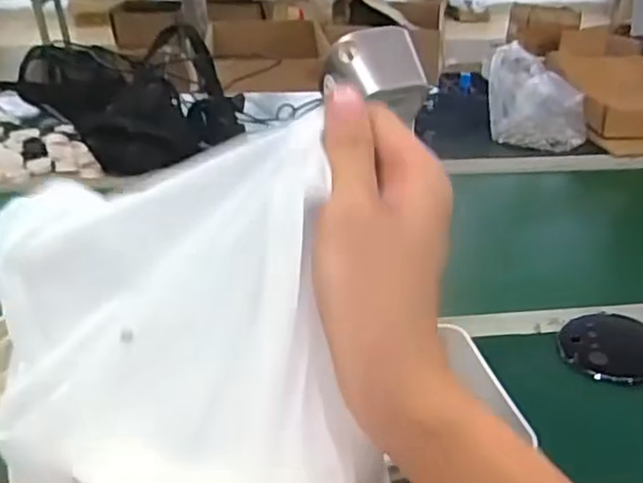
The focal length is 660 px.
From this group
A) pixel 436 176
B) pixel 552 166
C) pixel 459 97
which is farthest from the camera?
pixel 459 97

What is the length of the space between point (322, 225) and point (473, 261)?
0.953 meters

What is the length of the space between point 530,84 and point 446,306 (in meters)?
0.409

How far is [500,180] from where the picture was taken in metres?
1.124

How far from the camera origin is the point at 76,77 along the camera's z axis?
49.62 inches

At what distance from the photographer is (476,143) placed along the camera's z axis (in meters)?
1.195

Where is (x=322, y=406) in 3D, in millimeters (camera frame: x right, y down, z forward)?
(1, 65, 255)

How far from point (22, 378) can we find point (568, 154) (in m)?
0.999

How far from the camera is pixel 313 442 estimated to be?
0.249 m

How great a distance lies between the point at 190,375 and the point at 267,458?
1.79 inches

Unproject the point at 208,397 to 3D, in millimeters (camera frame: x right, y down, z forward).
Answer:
(-43, 60, 253)

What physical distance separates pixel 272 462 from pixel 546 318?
1.666 ft

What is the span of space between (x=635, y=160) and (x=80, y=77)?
98.0cm

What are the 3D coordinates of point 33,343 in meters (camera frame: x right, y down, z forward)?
(-0.117, 0.043, 0.278)

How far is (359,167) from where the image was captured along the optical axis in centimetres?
26.0

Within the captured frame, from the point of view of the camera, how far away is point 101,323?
0.902 feet

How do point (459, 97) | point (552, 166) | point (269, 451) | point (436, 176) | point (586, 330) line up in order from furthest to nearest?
point (459, 97), point (552, 166), point (586, 330), point (436, 176), point (269, 451)

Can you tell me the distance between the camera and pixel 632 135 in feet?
3.521

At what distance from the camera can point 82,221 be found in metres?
0.279

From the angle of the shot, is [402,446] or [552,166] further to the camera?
[552,166]

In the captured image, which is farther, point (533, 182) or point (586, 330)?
point (533, 182)

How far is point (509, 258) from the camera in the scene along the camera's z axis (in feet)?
3.810

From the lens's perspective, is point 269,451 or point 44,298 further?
point 44,298
